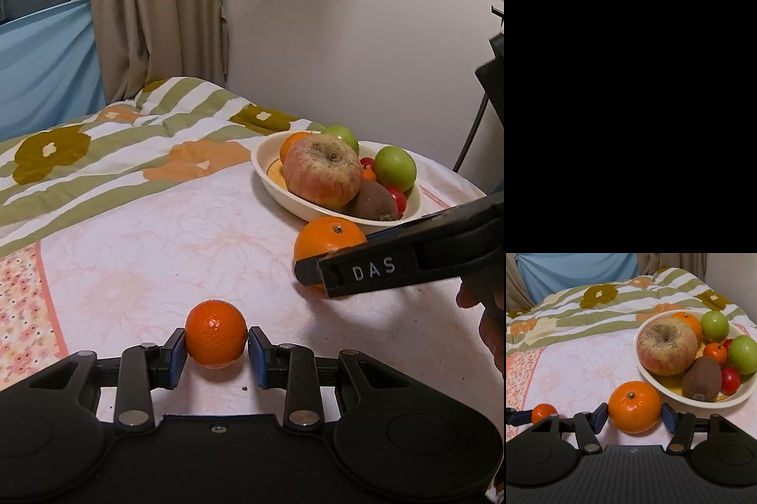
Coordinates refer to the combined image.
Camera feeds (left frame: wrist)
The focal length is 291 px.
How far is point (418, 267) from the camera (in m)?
0.09
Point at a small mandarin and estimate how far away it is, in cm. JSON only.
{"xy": [215, 334], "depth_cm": 13.4}
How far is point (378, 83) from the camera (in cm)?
72.8
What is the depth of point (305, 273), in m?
0.17
